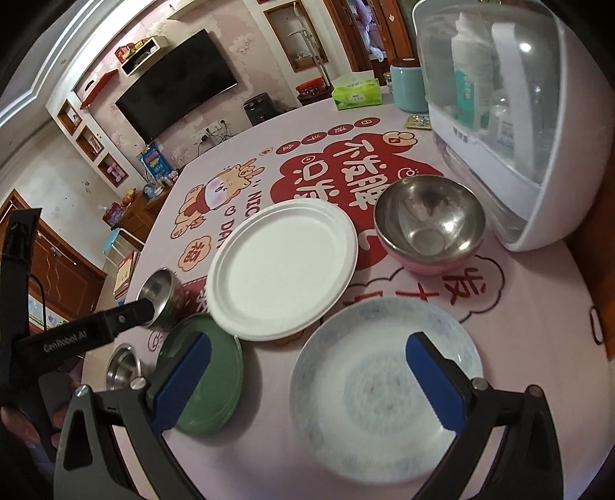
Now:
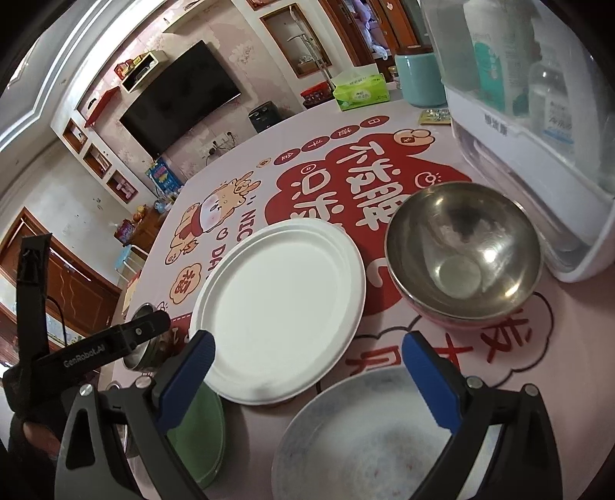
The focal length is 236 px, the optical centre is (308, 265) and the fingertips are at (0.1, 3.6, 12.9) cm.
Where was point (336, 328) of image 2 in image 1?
[335, 278]
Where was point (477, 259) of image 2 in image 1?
[440, 230]
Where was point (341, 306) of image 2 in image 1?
[339, 263]
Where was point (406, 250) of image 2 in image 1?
[388, 219]
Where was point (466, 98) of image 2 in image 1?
[442, 113]
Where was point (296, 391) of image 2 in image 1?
[302, 326]
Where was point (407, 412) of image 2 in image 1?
[393, 336]
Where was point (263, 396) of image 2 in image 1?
[274, 332]
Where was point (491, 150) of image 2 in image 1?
[457, 153]
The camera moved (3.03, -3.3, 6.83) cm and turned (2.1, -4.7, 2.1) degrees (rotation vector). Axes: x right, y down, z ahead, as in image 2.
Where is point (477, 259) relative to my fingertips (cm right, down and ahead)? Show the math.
Match in image 1: (440, 230)
Lens distortion: too large to triangulate
Depth: about 15.3 cm
Right of the camera: about 13.5 cm
Down from the camera: about -0.5 cm
From the fingertips = (right, down, depth) - fingertips = (13.5, -0.5, 15.3) - (0.1, 3.6, 12.9) = (13.4, -4.1, 2.4) cm
Between the fingers? no
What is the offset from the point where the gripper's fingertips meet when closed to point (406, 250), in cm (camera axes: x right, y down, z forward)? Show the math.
Match in image 1: (388, 219)
Lens distortion: too large to triangulate
Depth: about 16.3 cm
Right of the camera: about 7.2 cm
Down from the camera: about -1.1 cm
From the fingertips = (right, down, depth) - fingertips = (7.2, -1.1, 16.3) - (0.1, 3.6, 12.9) = (7.1, -4.7, 3.4) cm
Between the fingers? no
